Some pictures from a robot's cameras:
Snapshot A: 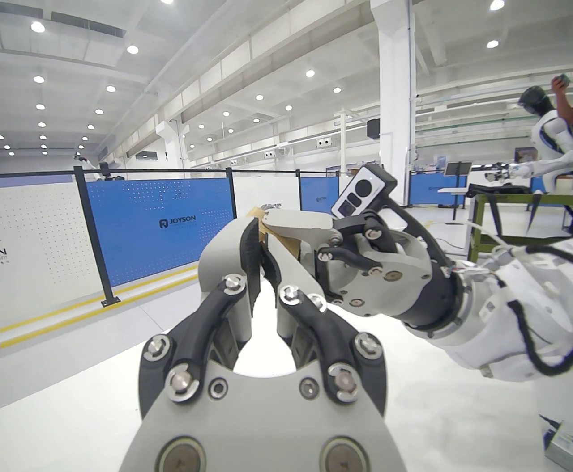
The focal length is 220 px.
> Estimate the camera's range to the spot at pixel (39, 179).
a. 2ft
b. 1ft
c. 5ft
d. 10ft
c.
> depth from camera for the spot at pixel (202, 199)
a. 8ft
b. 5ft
a.
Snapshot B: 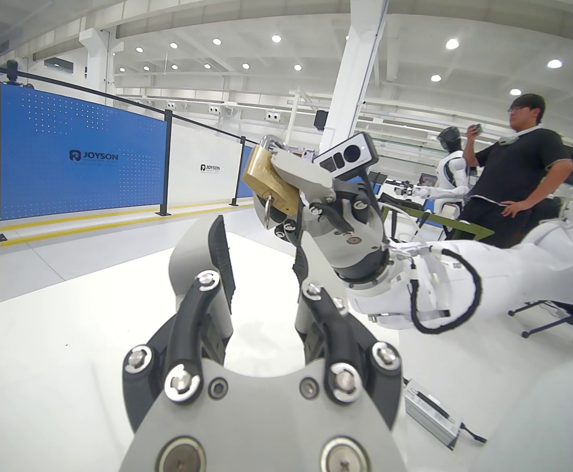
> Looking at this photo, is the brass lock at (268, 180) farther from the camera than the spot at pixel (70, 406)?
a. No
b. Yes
a.
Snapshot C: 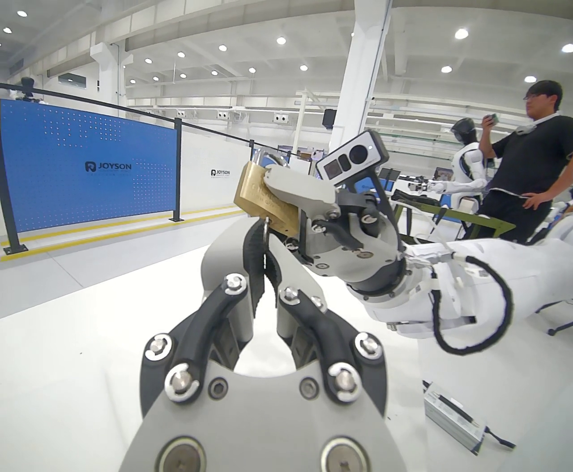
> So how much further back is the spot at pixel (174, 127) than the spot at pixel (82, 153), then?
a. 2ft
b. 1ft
a.
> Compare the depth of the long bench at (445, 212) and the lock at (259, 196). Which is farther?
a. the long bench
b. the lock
a.
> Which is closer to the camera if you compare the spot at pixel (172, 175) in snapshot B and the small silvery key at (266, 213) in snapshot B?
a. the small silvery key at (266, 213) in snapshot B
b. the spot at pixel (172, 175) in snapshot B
a.
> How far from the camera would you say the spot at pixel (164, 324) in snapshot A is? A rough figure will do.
5ft
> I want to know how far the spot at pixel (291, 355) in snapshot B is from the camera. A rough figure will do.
1ft
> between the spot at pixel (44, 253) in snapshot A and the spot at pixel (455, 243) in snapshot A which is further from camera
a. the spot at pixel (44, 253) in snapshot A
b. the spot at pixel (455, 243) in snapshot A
b.
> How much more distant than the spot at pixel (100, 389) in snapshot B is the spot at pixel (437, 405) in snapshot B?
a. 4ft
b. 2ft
b.
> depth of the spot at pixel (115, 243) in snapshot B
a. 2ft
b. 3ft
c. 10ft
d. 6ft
d.
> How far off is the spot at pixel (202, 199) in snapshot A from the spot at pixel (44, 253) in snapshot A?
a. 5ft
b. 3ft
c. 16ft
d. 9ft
a.
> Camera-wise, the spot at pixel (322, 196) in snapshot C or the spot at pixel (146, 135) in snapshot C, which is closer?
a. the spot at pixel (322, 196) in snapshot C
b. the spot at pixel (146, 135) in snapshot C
a.
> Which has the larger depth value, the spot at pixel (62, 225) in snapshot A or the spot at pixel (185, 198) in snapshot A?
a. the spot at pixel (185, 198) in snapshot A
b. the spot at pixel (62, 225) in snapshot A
a.
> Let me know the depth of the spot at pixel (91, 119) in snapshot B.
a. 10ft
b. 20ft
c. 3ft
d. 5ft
d.
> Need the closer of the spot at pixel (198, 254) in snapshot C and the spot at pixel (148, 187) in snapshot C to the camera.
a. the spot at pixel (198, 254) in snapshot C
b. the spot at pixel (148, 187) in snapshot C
a.
